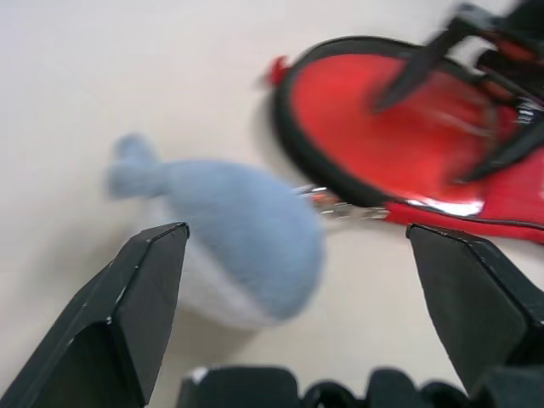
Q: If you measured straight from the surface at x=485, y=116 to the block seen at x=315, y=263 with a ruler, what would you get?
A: not in this picture
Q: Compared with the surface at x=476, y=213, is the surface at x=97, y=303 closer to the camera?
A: yes
